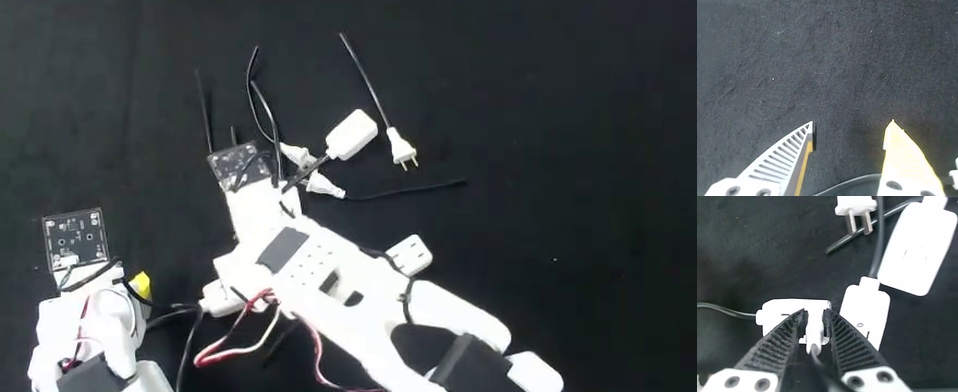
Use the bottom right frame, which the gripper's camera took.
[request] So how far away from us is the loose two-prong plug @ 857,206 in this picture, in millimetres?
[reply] Roughly 119 mm
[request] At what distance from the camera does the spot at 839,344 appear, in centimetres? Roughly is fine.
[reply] Roughly 10 cm
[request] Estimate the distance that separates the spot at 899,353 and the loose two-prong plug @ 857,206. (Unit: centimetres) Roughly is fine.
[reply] Roughly 11 cm
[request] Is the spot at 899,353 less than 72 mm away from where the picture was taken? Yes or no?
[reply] No
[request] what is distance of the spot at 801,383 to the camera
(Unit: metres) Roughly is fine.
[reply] Roughly 0.16 m
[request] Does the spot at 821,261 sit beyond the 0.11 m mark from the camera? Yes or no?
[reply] Yes
